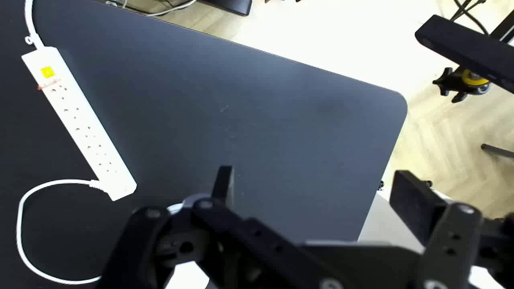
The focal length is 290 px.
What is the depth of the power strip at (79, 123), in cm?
55.4
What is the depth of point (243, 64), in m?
0.638
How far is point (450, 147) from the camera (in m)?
1.673
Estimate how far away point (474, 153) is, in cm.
171.6
